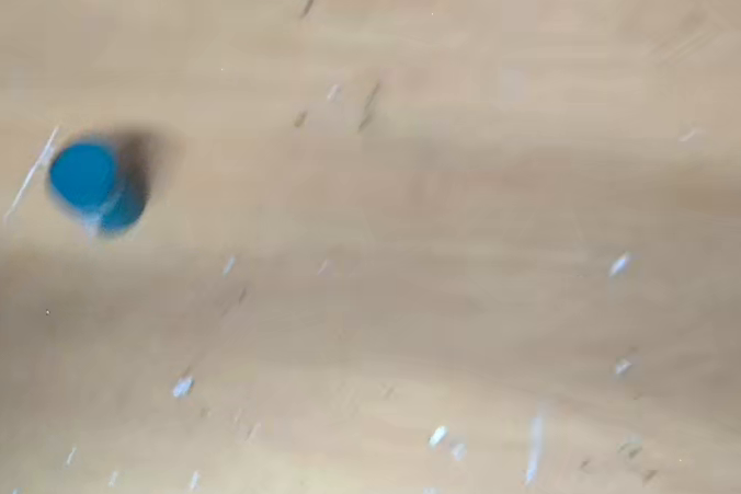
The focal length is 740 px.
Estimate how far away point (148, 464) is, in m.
0.323
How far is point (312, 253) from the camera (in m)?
0.352
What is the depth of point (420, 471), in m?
0.316
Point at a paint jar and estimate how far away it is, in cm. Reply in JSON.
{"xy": [93, 174], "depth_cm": 33.6}
